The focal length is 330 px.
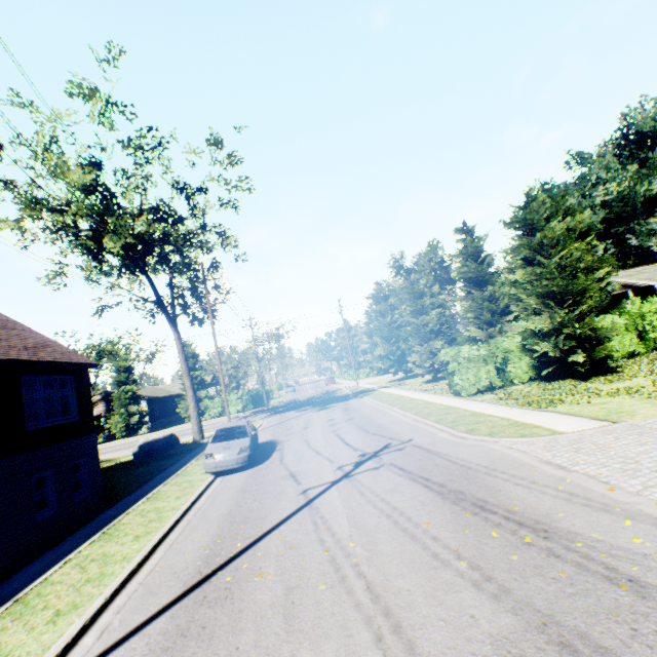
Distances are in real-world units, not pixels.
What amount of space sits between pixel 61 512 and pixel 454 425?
1592 cm

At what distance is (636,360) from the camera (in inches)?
704

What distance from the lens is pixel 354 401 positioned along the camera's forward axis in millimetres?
27719

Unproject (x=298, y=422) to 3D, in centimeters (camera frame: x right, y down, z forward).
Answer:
(-210, 650, 2273)

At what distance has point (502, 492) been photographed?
6570mm

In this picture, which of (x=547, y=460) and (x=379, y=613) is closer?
(x=379, y=613)

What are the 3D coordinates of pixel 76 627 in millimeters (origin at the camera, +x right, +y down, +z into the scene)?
(-3878, 4605, 5055)

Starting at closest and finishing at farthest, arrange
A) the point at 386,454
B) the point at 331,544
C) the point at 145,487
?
the point at 331,544 → the point at 386,454 → the point at 145,487

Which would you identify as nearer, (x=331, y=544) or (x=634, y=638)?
(x=634, y=638)

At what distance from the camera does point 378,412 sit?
19812 mm

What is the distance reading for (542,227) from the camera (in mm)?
16469

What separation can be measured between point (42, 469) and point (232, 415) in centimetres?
2855

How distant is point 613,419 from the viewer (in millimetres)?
9234

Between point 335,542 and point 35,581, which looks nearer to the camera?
point 335,542

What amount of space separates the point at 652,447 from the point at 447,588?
19.9ft

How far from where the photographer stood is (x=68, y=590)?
6.24 meters

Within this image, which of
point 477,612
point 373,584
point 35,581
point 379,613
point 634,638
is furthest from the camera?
point 35,581

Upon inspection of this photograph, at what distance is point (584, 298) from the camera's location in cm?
1591

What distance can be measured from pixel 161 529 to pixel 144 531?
1.76 feet

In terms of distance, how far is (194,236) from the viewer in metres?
24.6

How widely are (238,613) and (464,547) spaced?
349cm

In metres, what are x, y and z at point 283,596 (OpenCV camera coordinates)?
(-0.66, 3.98, 4.88)

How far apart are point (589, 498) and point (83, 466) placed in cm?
1861
